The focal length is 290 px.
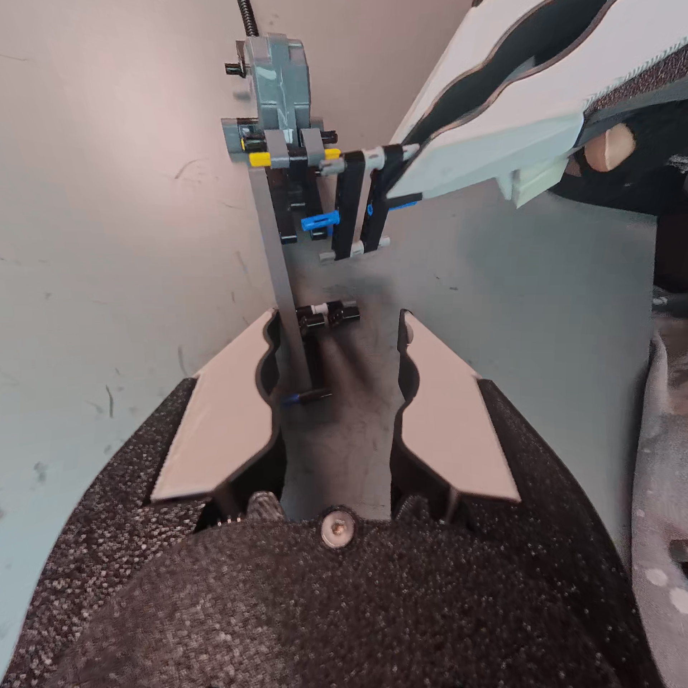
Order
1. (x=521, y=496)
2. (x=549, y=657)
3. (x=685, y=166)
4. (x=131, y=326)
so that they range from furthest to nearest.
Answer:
(x=685, y=166) > (x=131, y=326) > (x=521, y=496) > (x=549, y=657)

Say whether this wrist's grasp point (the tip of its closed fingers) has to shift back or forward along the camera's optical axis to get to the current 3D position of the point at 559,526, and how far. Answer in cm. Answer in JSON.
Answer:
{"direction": "back", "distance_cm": 9.7}

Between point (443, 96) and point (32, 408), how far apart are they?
0.681ft

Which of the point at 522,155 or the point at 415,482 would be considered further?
the point at 522,155

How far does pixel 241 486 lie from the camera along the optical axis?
6.4cm

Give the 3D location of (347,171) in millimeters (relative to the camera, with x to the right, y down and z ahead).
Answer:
(1, -63, 106)

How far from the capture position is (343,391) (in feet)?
0.51

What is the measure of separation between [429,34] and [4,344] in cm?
32.2

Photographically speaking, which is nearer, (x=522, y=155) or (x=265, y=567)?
(x=265, y=567)

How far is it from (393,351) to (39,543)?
175 millimetres

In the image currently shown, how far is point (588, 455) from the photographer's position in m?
0.18

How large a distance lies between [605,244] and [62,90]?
0.35 metres

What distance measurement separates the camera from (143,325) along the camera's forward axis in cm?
13.9

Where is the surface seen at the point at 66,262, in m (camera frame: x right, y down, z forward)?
(-0.131, -0.039, 0.136)

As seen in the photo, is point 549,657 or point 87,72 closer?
point 549,657

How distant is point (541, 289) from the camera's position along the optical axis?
0.19 m

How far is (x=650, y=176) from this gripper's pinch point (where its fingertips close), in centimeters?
24.9

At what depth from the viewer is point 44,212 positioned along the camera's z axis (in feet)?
0.45

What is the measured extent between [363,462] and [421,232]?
141mm

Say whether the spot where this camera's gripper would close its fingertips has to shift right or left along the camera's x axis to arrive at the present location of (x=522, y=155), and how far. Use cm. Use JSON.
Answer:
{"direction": "right", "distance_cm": 6.1}

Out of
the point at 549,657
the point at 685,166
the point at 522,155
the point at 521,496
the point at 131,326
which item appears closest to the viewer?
the point at 549,657

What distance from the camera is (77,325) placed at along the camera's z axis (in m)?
0.13

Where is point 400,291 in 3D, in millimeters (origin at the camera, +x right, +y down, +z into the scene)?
(33, -31, 172)

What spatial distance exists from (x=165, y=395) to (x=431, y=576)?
0.13 m

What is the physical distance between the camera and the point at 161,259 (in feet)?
0.48

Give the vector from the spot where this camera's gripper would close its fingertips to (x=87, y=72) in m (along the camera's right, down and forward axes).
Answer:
(-0.137, -0.131, 0.002)

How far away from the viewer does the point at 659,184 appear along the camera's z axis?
21.0 centimetres
